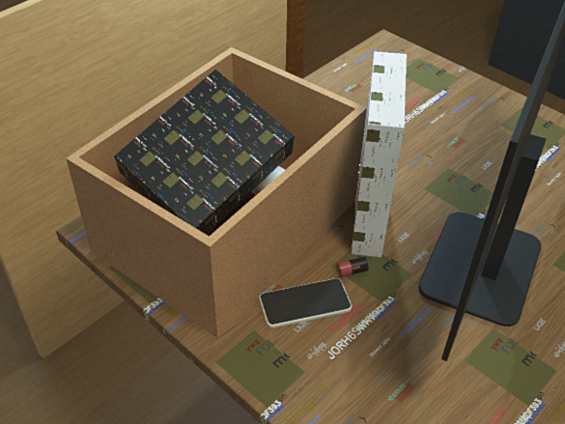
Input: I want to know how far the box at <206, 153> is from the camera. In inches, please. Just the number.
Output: 43.0
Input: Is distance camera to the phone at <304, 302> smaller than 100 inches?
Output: Yes.
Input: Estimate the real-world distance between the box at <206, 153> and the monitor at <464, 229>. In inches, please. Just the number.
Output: 20.1
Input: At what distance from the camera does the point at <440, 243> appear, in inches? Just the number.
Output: 50.5
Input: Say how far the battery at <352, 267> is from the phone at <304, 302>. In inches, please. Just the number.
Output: 4.2
